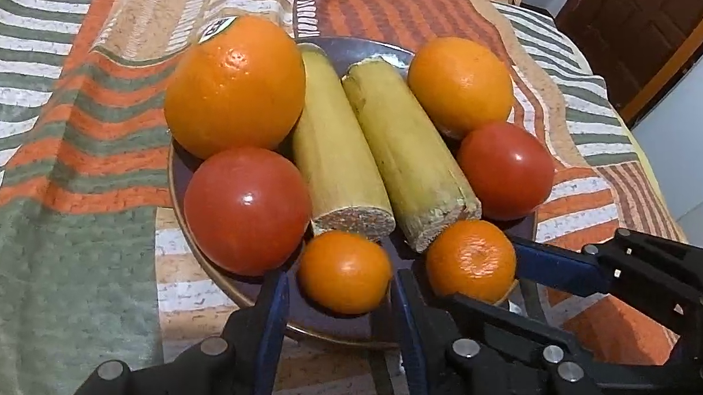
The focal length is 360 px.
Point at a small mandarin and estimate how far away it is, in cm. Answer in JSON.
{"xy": [346, 272], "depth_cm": 11.4}
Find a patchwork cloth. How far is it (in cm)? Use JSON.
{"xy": [79, 264], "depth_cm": 12.1}
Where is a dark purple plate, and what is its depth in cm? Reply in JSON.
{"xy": [371, 332], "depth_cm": 12.5}
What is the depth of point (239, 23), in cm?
12.6
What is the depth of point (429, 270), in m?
0.133
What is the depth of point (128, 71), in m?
0.190
